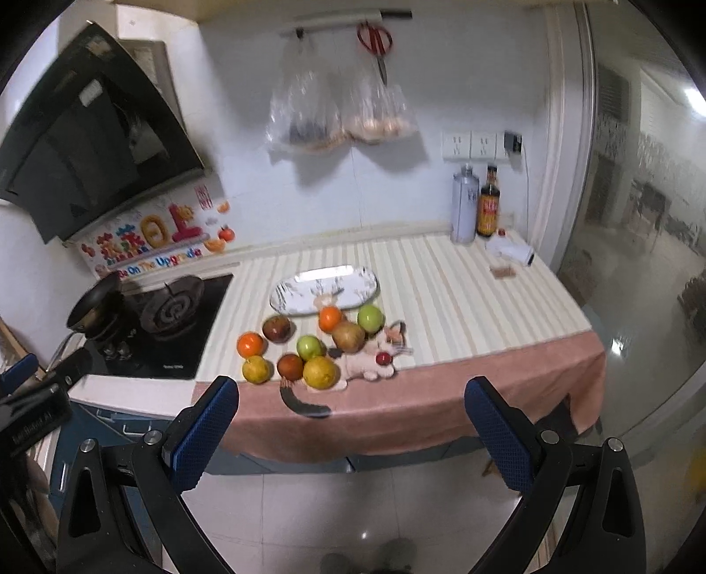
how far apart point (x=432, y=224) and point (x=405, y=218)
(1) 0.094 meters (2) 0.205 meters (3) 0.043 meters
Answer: 1
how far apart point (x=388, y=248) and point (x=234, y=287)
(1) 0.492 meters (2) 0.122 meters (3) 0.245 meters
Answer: 1
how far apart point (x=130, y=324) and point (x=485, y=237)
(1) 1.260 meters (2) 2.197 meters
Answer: 1
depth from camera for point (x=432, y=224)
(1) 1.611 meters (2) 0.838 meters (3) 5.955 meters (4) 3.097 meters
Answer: 2
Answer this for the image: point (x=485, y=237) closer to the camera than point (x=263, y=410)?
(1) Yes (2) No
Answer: 2
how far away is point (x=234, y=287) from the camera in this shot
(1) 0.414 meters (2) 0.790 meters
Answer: 2
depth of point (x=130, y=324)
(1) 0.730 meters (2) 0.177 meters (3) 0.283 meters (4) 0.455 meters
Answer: 1
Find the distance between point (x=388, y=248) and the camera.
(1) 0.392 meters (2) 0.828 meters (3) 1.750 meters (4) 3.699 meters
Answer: 2
